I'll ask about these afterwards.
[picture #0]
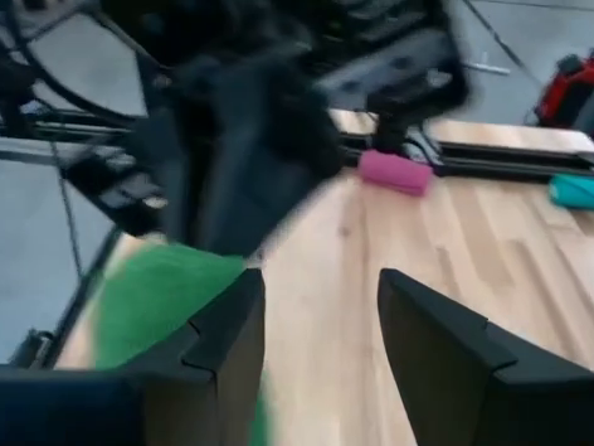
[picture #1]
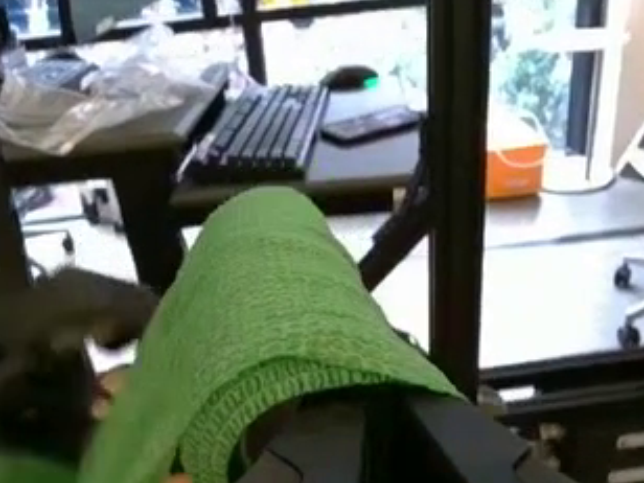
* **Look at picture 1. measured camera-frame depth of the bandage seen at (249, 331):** 10.1 cm
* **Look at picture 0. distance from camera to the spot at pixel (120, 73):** 254.2 cm
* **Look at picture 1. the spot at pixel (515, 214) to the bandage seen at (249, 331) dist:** 300.9 cm
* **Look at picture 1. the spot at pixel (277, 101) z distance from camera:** 120.1 cm
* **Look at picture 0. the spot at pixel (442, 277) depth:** 50.6 cm
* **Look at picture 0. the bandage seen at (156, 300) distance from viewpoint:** 11.0 cm
